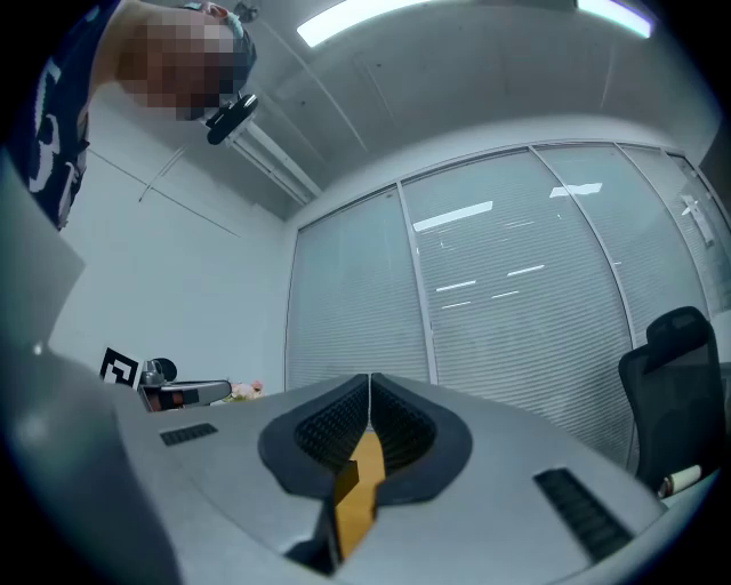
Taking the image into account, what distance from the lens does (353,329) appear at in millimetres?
1040

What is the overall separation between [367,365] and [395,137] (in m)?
2.074

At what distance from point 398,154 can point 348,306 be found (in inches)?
55.63

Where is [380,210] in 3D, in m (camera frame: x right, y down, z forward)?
(0.102, -0.592, 1.222)

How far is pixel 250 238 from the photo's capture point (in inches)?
54.88

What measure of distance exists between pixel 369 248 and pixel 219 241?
1.220 metres

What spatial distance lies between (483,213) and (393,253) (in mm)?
601

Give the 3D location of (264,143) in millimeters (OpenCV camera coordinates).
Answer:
(-869, -1238, 1065)

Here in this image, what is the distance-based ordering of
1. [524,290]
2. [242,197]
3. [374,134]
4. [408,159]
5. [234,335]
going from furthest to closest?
1. [374,134]
2. [242,197]
3. [408,159]
4. [234,335]
5. [524,290]

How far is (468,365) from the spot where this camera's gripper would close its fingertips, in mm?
818

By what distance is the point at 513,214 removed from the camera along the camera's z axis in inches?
29.84

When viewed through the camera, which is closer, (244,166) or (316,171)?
(244,166)

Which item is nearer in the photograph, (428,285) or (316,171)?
(428,285)

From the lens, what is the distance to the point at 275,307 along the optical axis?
4.668 feet

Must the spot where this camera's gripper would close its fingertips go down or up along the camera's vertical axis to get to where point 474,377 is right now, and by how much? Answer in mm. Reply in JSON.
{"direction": "down", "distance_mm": 350}

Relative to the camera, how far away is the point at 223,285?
3.588ft

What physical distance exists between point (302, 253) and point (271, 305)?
1.816 ft

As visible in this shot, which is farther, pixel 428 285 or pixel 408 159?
pixel 408 159

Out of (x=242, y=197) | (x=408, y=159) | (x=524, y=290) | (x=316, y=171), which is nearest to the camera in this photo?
(x=524, y=290)

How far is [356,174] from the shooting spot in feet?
4.876

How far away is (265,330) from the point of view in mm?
1307

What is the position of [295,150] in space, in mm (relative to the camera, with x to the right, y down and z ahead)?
(-925, -1793, 1764)

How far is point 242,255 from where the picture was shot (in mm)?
1291

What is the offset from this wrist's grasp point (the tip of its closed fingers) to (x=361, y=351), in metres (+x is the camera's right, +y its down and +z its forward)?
(-0.027, 0.307, 0.868)

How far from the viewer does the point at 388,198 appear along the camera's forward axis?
1.226 m

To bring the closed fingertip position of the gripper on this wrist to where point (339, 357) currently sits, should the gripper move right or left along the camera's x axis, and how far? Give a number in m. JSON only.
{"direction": "left", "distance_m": 0.164}

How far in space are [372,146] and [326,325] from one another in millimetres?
1845
